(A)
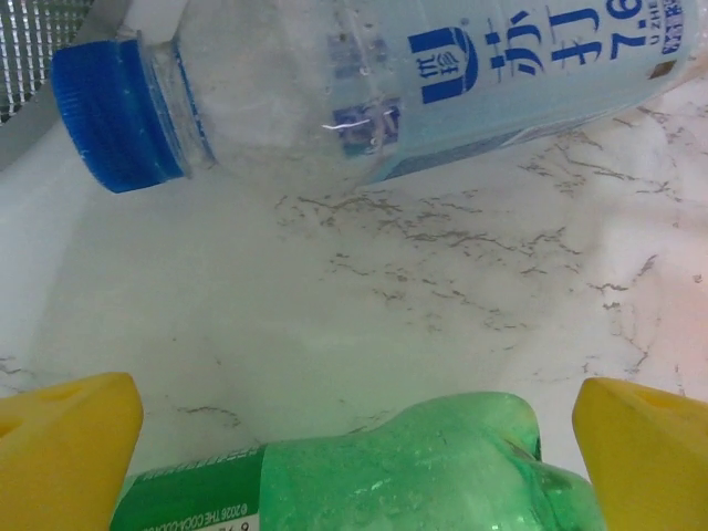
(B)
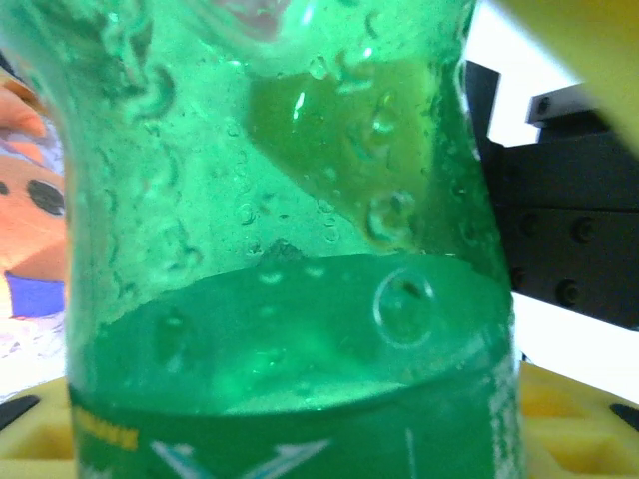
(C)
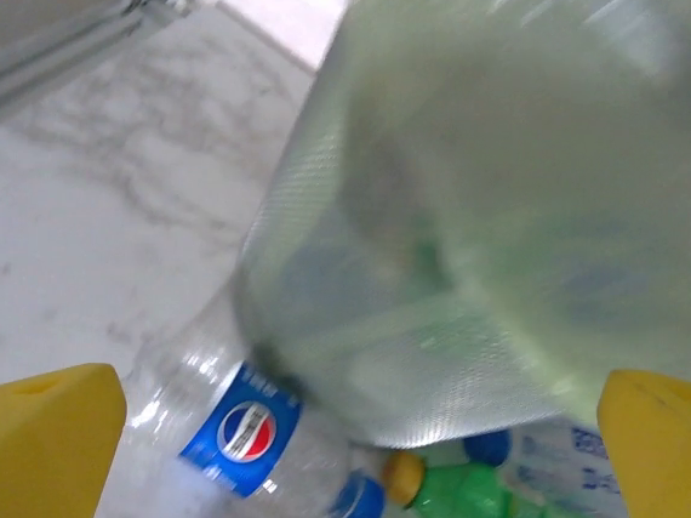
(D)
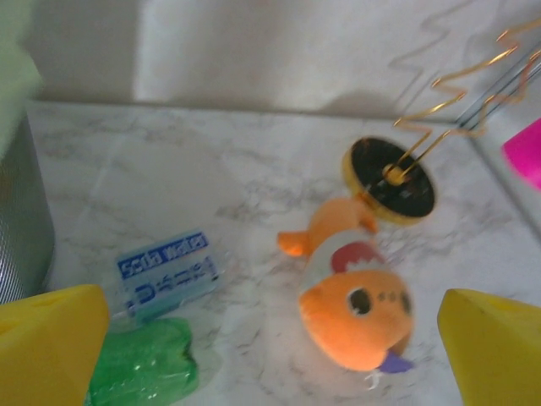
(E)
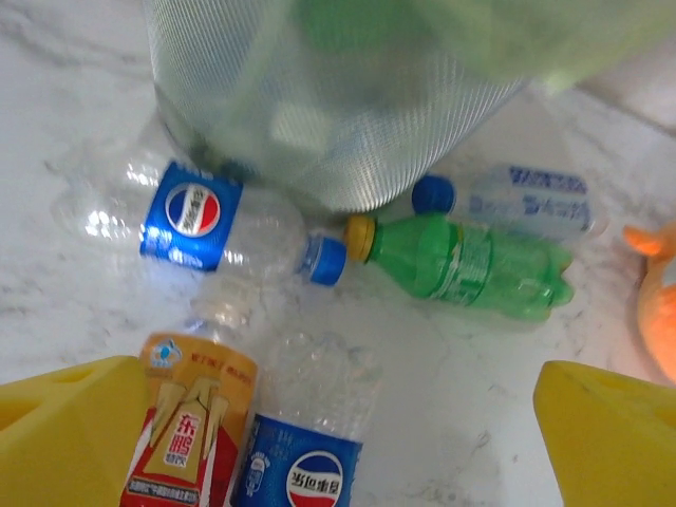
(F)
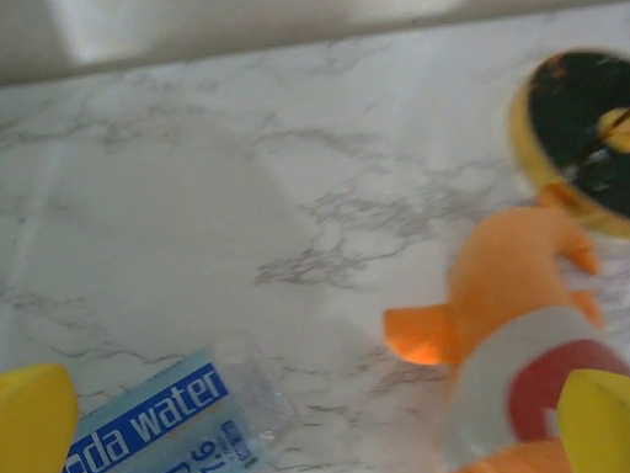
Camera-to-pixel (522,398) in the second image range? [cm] Its depth is about 6.7 cm.
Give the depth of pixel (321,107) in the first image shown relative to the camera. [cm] Close to 8.9 cm.
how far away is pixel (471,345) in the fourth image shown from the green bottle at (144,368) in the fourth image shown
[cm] Just about 21.8 cm.
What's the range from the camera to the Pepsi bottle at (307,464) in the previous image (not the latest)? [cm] Roughly 18.3 cm.
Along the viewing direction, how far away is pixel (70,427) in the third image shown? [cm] The camera is 8.3 cm from pixel (70,427) in the third image shown.
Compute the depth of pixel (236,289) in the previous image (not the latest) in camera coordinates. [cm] About 22.7 cm.
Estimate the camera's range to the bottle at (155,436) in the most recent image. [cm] It's 18.6 cm away.
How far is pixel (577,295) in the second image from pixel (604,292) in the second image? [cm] I get 0.7 cm.
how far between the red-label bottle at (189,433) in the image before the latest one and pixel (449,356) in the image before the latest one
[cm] That's roughly 18.9 cm.
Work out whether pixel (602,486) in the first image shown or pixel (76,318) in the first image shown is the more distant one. Pixel (76,318) in the first image shown is the farther one.
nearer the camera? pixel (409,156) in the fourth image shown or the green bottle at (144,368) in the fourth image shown The green bottle at (144,368) in the fourth image shown is in front.
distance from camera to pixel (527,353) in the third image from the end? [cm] Approximately 6.3 cm.
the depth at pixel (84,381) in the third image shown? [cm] Depth: 8.6 cm.
